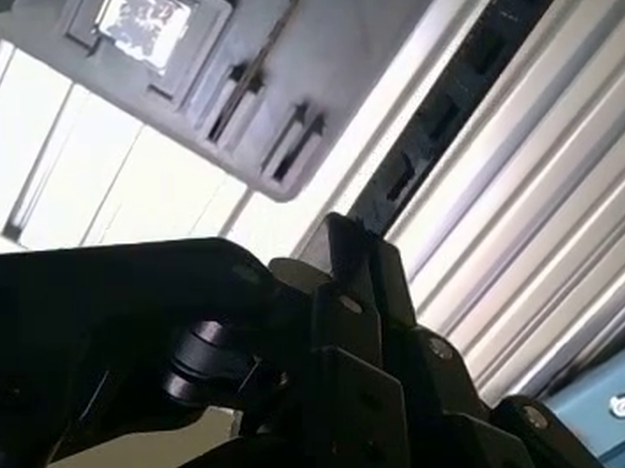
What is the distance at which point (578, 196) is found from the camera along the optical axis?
37.1cm

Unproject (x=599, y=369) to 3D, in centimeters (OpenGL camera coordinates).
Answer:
(16.1, -7.7, -38.4)

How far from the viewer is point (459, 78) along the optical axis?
0.151 meters

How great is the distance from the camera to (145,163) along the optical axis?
1.217 feet

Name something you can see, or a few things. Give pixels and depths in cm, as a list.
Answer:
- ram (472, 75): 14.7 cm

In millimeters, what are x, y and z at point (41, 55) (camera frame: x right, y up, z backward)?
(-129, 85, -341)

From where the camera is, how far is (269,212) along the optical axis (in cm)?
38.0

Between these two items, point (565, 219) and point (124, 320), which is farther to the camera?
point (565, 219)

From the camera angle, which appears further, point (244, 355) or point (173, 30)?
point (173, 30)

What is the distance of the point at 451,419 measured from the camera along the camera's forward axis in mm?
96

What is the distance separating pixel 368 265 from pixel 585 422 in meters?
0.304

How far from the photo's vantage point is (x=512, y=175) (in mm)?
368

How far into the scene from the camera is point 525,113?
0.355 metres

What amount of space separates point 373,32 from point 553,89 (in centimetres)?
9.5

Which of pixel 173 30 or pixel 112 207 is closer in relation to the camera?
pixel 173 30

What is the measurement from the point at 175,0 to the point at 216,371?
0.827 ft

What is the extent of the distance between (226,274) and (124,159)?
27.9 cm

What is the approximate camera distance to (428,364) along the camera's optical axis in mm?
112
